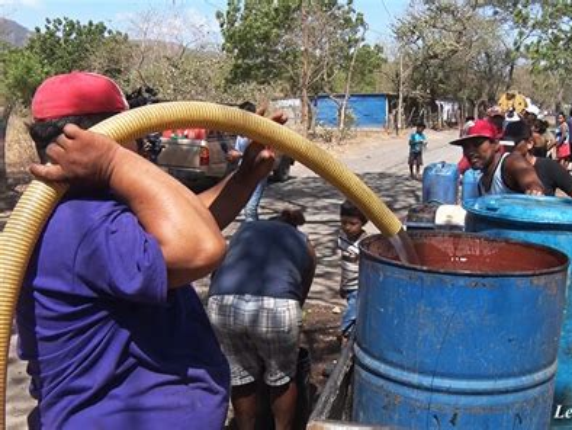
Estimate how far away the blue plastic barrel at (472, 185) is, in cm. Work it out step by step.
Opposite edges: (471, 168), (470, 199)
Physical size ≈ 29.9 cm
Size in the image = √((471 − 470)² + (199 − 168)²) = 31 px
Focal length ≈ 700 px
Depth = focal length × physical size / size in the image = 700 × 29.9 / 31 = 675.2 cm
